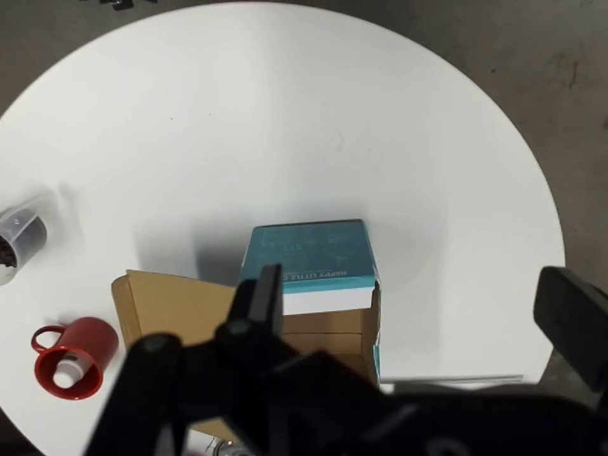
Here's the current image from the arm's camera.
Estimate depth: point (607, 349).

Close to 11.8 centimeters.

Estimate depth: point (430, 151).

Close to 61.0 centimeters.

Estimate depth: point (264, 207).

Close to 63.7 centimeters.

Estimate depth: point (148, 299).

Close to 55.7 centimeters.

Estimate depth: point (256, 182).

Close to 62.2 centimeters.

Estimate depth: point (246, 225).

Close to 64.6 centimeters.

